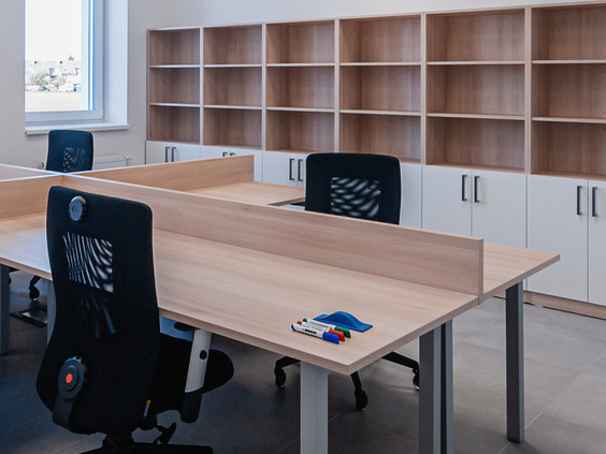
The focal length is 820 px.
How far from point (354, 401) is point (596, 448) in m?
0.86

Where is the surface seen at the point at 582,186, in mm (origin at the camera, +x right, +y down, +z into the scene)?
(1492, -221, 4725)

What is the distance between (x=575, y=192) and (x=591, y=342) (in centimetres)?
89

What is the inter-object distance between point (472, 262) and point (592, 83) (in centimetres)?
299

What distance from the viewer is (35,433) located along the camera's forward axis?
2836mm

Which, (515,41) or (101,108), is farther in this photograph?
(101,108)

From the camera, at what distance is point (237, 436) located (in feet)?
9.62

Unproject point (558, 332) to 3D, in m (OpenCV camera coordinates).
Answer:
(1.28, 0.54, 4.44)

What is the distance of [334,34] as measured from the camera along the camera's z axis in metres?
5.86

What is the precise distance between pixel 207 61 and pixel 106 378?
469cm

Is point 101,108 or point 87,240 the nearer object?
point 87,240

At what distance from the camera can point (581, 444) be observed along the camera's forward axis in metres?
3.05

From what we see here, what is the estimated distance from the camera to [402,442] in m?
2.98

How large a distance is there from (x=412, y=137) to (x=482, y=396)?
105 inches

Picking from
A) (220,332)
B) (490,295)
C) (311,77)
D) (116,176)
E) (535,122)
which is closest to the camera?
(220,332)

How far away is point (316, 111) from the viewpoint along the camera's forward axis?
585cm

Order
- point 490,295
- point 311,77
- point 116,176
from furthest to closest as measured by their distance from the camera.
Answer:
point 311,77
point 116,176
point 490,295

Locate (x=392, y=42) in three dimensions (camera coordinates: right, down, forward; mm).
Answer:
(602, -1272, 5788)

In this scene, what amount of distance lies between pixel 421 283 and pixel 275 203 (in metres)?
1.69

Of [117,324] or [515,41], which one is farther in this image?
[515,41]

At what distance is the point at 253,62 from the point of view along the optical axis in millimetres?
6527

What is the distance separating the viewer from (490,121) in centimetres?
547

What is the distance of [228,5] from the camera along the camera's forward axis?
6496 millimetres
